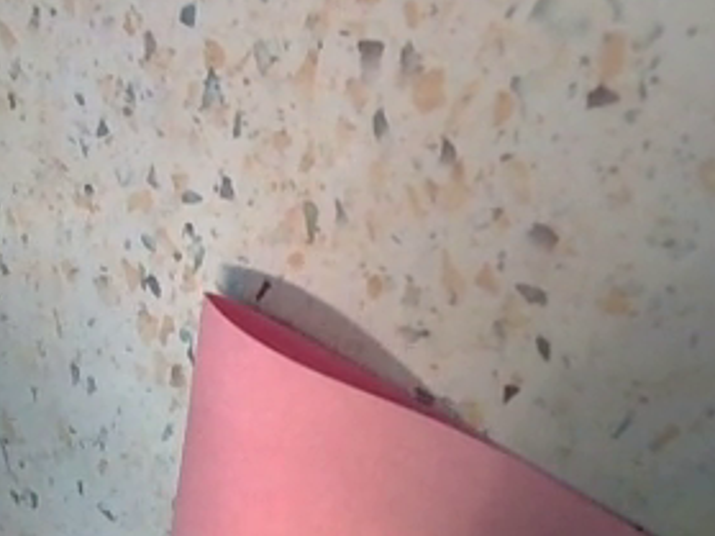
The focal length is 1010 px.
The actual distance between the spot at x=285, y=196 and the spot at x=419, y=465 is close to 0.026m.
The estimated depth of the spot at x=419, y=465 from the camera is 0.083m.
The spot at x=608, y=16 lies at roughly 0.068m from the camera.
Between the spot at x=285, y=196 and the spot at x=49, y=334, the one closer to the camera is the spot at x=285, y=196.
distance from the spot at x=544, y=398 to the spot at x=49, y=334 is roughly 0.067m
